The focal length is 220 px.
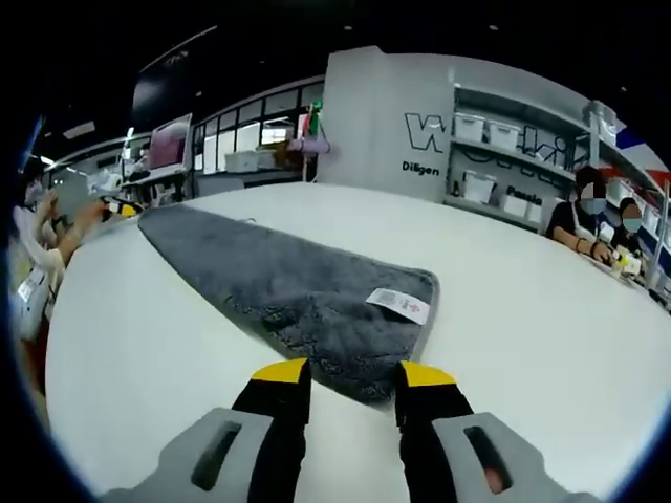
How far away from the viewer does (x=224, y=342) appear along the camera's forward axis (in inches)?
5.56

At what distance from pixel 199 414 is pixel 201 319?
0.306 ft

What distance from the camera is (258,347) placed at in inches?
5.64

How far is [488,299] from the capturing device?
0.734ft

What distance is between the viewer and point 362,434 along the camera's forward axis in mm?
92

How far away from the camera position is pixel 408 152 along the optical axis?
2.304 meters

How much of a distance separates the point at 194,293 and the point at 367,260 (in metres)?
0.203

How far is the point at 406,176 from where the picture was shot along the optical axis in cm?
242.9

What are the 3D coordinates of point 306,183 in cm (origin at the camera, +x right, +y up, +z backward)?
(-22.1, 42.1, -113.1)

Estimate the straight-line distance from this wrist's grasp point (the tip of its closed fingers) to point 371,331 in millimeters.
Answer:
27

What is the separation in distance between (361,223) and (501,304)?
31.7 cm

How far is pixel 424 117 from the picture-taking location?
205.2 cm

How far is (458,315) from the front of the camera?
0.640 ft

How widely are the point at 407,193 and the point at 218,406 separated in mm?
2679

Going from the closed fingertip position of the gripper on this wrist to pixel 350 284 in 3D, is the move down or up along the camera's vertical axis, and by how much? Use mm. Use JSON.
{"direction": "up", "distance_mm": 34}

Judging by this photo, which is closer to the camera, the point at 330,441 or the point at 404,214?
the point at 330,441

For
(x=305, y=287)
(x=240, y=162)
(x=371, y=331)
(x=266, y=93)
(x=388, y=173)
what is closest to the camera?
(x=371, y=331)

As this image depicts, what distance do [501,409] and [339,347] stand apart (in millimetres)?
124

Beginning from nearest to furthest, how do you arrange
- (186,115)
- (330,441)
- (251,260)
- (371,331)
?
(330,441) → (371,331) → (251,260) → (186,115)

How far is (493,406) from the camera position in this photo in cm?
10.1

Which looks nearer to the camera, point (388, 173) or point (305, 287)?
point (305, 287)

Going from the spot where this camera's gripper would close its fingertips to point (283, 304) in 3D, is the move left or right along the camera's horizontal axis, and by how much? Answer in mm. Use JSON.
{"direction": "left", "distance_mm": 62}

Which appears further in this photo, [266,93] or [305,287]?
[266,93]

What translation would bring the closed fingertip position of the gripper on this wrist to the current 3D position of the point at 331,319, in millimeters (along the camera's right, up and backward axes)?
(-23, 14, -29)

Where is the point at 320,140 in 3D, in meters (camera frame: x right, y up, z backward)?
(-0.313, 1.380, -2.251)

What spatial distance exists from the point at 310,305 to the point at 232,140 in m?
5.531

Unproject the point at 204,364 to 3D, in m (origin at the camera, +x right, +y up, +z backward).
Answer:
(-0.099, -0.071, -0.119)
